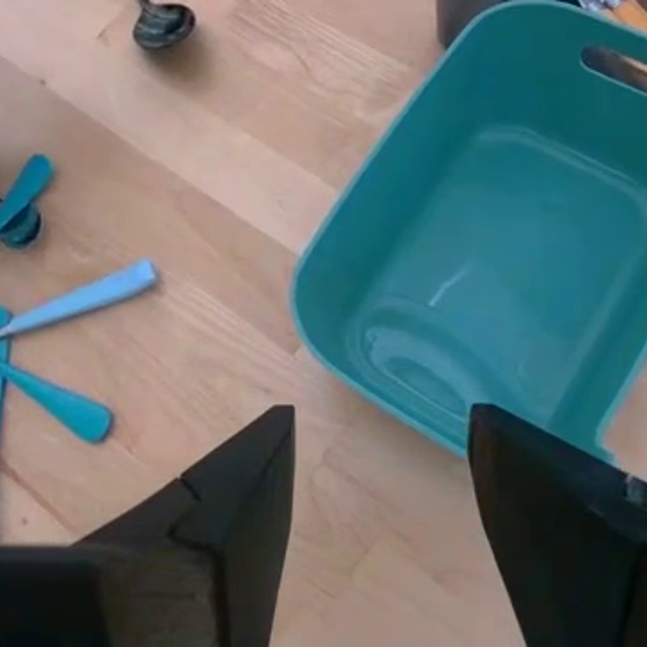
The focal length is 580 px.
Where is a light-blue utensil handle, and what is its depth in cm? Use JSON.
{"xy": [132, 279], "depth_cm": 33.0}
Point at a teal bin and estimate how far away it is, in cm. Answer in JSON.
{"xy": [511, 239], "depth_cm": 31.9}
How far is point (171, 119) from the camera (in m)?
0.369
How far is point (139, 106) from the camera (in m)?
0.374
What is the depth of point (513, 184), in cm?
32.8
